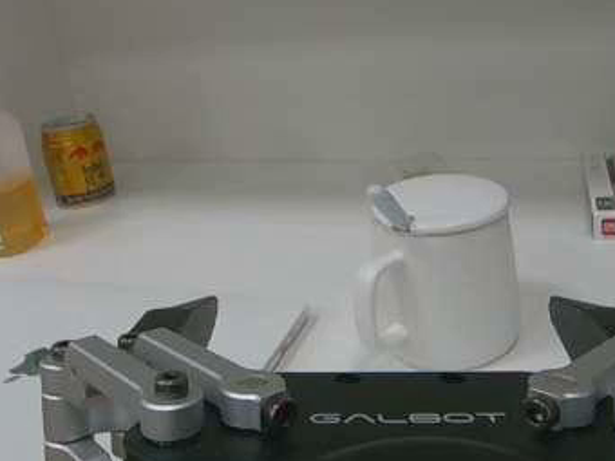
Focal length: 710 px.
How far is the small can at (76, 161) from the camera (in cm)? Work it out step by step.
Real span ≈ 9.4 cm
Edges: (66, 118), (87, 202)
Span in pixels = √((87 - 66)² + (202 - 118)²) = 87 px
Depth = focal length × real span / span in pixels = 710 × 9.4 / 87 = 76.7 cm
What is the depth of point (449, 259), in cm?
40.1
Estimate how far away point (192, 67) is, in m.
0.833
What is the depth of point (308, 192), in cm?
73.0
